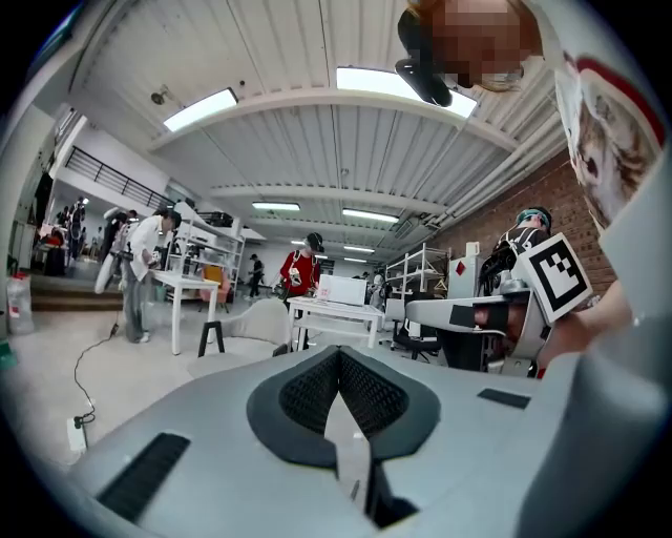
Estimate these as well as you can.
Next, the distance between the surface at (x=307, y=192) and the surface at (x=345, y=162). The distance is about 3.6 feet.
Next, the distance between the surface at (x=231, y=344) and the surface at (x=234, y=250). The distance is about 10.5 feet.
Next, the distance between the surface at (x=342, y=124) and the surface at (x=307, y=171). The distance is about 3.9 feet.
